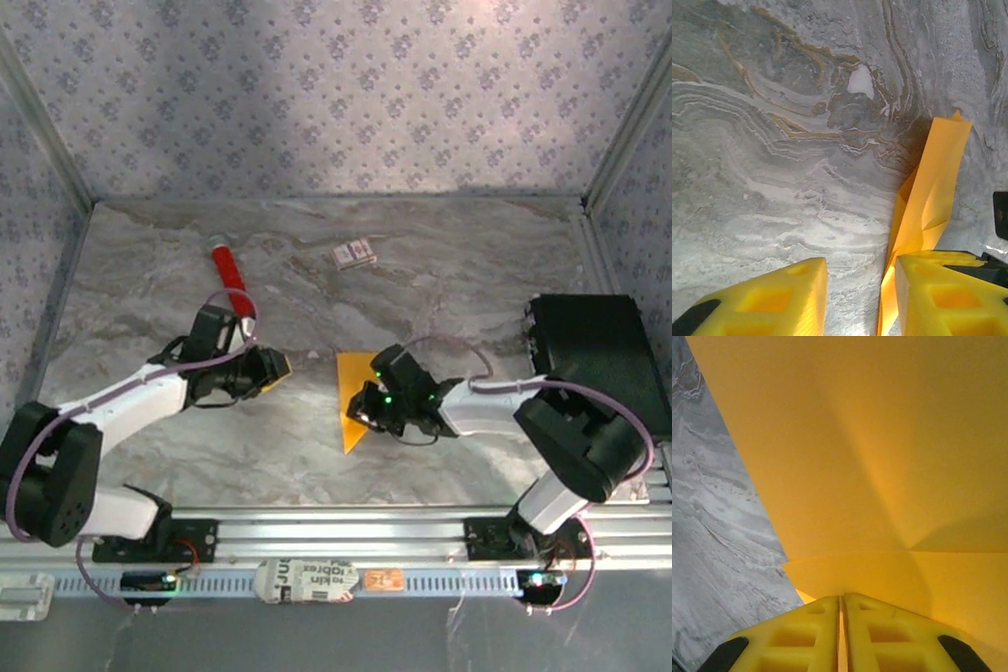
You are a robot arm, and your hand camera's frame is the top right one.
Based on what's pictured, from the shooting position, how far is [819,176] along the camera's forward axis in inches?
6.06

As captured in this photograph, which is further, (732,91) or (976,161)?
(976,161)

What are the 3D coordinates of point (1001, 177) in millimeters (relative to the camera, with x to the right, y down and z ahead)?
(213, 13, 347)

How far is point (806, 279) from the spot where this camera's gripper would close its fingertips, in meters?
0.03

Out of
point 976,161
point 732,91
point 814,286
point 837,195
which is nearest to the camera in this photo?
point 814,286

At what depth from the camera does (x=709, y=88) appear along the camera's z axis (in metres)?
0.11

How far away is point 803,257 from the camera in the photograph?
15.8 cm

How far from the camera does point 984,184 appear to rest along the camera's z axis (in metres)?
0.31

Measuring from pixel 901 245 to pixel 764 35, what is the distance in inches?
6.92

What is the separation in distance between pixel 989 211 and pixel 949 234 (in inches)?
4.02

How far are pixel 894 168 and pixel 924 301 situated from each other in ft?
0.46

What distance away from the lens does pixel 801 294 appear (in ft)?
0.22

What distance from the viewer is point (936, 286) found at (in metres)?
0.07

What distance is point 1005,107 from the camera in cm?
30.8

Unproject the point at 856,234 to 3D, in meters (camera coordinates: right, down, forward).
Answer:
(0.012, 0.045, 0.184)

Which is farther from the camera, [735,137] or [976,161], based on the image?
[976,161]

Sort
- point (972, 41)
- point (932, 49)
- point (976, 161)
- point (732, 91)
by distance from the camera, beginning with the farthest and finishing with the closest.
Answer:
1. point (976, 161)
2. point (972, 41)
3. point (932, 49)
4. point (732, 91)

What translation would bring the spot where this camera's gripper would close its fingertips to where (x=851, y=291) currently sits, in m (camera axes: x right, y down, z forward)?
(0.001, 0.052, 0.100)

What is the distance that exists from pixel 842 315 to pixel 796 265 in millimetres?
132

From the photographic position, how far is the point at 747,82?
119 millimetres

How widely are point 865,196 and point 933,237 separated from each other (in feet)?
0.36

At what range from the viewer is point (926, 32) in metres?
0.19

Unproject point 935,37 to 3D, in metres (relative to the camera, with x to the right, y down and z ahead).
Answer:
(0.070, -0.096, 0.196)

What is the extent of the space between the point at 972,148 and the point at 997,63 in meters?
0.09

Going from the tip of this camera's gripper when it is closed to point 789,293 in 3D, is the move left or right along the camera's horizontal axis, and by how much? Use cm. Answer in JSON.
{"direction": "left", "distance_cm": 2.0}

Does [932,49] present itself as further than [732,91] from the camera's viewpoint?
Yes

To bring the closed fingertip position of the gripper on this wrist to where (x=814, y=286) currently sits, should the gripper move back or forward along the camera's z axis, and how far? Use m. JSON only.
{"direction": "back", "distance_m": 0.020}
